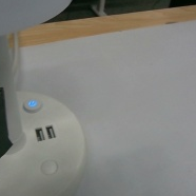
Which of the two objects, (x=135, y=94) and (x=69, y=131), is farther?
(x=135, y=94)

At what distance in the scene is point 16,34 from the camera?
32.6cm

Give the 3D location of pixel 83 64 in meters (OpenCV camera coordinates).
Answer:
(-0.019, -0.044, 0.302)

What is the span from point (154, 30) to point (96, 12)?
1.360m

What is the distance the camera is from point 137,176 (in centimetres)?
19.9

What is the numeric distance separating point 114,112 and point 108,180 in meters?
0.078

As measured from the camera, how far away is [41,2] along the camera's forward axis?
0.079 meters

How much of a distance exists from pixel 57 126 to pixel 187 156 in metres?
0.125

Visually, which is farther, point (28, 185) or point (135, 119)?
point (135, 119)

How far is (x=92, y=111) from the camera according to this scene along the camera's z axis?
0.807ft

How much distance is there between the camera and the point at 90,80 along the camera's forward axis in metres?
0.281

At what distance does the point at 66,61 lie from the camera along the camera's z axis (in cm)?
30.3

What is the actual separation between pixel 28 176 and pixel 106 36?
262mm

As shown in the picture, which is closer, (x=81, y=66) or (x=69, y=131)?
(x=69, y=131)

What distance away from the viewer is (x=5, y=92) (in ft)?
0.418

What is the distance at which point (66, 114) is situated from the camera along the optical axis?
20.0 cm

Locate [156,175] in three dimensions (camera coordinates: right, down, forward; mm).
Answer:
(50, 67, 202)
